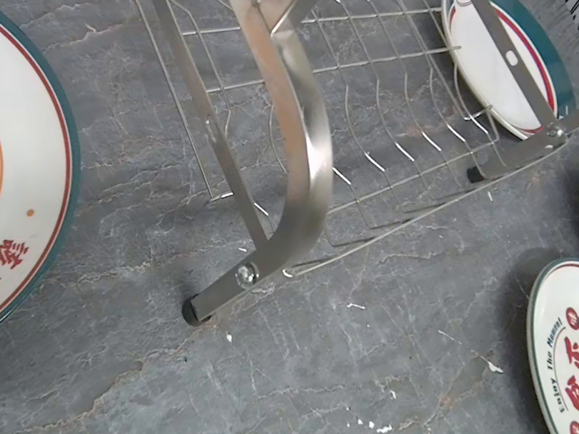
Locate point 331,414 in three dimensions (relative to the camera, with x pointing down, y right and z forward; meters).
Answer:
(0.113, 0.023, 0.303)

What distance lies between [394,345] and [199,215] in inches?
6.40

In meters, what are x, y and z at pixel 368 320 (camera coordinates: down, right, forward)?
(0.066, 0.051, 0.344)

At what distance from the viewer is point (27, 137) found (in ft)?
0.777

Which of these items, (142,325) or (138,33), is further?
(138,33)

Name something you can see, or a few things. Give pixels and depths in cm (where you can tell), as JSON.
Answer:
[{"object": "teal-rimmed plate", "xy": [499, 66]}, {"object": "rack", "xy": [292, 155], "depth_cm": 16.3}]

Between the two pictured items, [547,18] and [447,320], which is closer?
[447,320]

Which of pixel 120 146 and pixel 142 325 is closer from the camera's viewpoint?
pixel 142 325

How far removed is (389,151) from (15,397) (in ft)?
1.052

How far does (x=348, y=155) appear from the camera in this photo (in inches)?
15.27

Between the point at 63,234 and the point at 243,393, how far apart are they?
13.1 cm

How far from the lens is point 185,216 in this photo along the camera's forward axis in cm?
29.1

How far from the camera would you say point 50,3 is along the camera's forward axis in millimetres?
284

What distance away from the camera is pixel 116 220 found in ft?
0.867

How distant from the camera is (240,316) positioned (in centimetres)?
28.9

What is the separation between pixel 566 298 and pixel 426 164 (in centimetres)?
17.0

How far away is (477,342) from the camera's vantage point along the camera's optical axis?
39.7 cm

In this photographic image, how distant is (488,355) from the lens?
400mm
